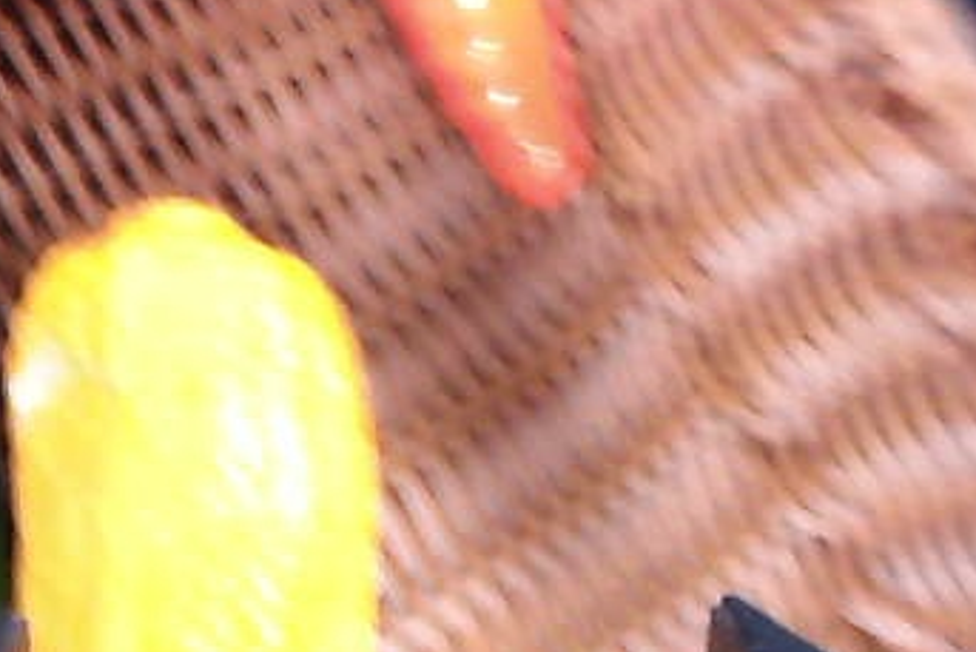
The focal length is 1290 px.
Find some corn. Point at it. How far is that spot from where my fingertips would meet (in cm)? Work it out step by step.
Where the fingertips would meet: pixel (385, 639), depth ≈ 12.3 cm
Corn: pixel (197, 582), depth ≈ 16.0 cm
Forward = object depth − fingertip depth = 16.0 − 12.3 = 3.7 cm
Right of the fingertips ≈ -2.3 cm
Down from the fingertips ≈ 0.2 cm
Distance = √(forward² + right² + down²) = √(3.7² + (-2.3)² + 0.2²) = 4.4 cm
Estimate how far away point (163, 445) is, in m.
0.16
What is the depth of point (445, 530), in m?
0.21
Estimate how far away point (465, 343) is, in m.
0.22
